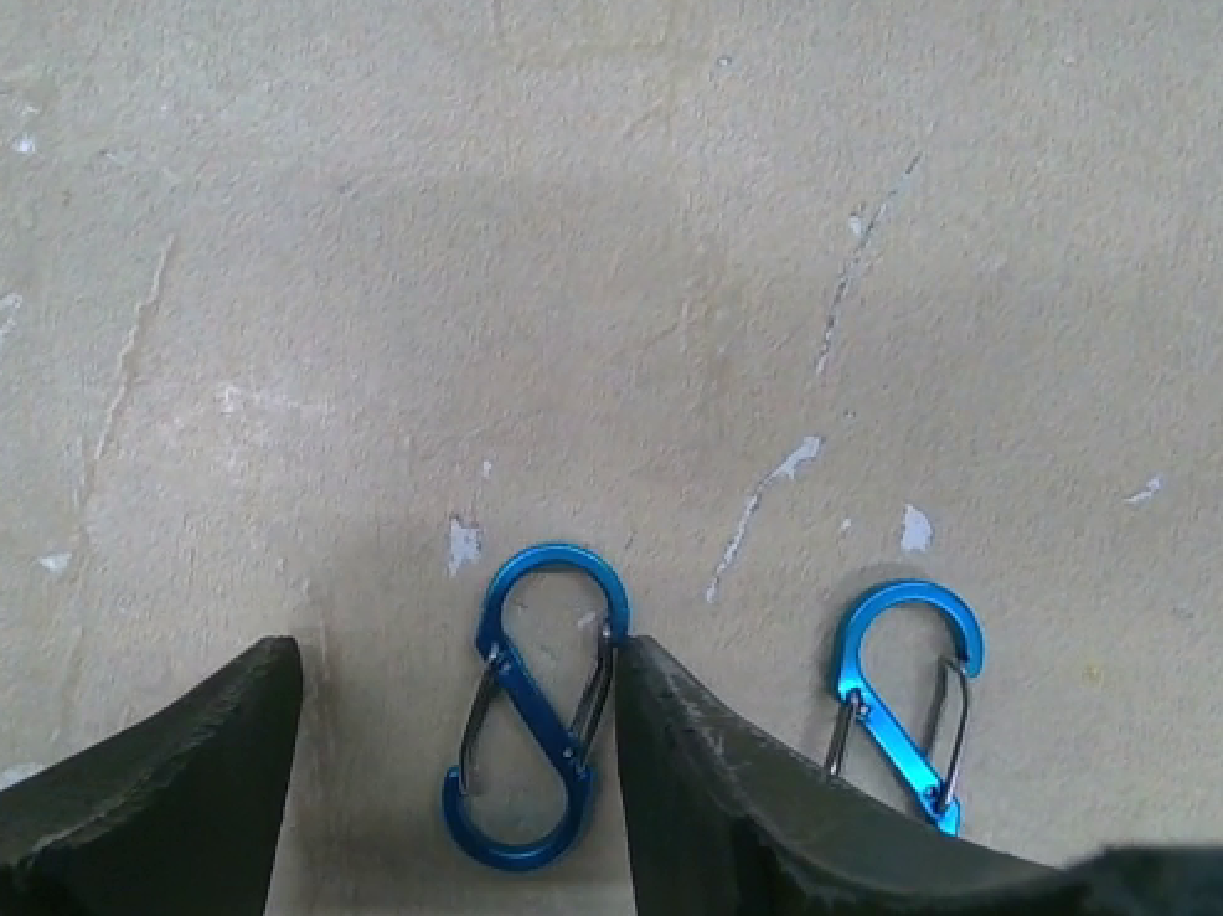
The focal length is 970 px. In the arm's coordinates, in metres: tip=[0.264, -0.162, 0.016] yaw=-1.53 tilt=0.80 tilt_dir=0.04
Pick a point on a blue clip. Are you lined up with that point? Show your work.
Blue clip: at (566, 748)
Spot straight below the gripper: (459, 654)
Error right in the picture ~ 0.016 m
Error up in the picture ~ -0.015 m
Picture right, in the arm's axes = (cos(yaw), sin(yaw)) = (cos(-1.53), sin(-1.53)) = (0.041, -0.999)
Picture up, in the arm's axes = (-sin(yaw), cos(yaw)) = (0.999, 0.041)
Move = error right * picture right + error up * picture up = 0.016 * (0.041, -0.999) + (-0.015) * (0.999, 0.041) = (-0.014, -0.017) m
New position = tip + move = (0.264, -0.162) + (-0.014, -0.017) = (0.250, -0.179) m
Length of the move = sqrt((-0.014)**2 + (-0.017)**2) = 0.022 m
Lined up (within 0.02 m)? 0.022 >= 0.02, so no
